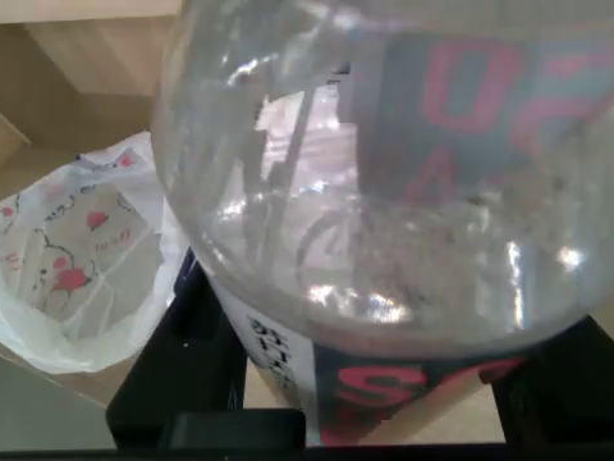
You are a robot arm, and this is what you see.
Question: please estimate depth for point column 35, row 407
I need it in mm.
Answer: 1337 millimetres

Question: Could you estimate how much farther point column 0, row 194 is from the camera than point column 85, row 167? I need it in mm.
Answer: 154 millimetres

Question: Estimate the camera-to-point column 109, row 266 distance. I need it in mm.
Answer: 560 millimetres

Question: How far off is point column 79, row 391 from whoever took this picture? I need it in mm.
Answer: 465 millimetres

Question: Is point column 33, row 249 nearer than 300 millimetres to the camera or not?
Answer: no

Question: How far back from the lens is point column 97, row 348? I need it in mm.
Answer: 449 millimetres

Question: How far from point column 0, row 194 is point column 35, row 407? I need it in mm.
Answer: 919 millimetres

